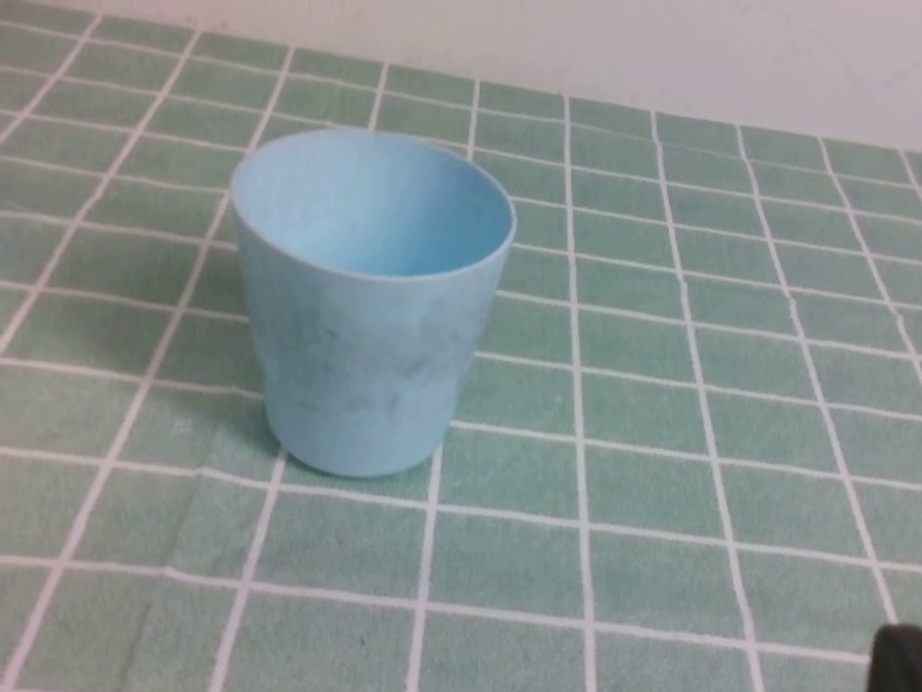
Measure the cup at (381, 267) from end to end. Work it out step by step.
Real size ≈ 10.7 cm
Opposite edges: (362, 131), (410, 467)
Size in the image = √((410 - 362)² + (467 - 131)²) = 339 px
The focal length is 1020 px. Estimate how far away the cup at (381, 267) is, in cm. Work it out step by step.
Depth = focal length × real size / size in the image = 1020 × 10.7 / 339 = 32.2 cm
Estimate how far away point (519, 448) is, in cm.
35.9
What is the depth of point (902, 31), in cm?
57.9
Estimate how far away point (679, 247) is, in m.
0.49
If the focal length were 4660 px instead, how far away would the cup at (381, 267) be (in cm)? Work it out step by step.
Depth = focal length × real size / size in the image = 4660 × 10.7 / 339 = 147.1 cm
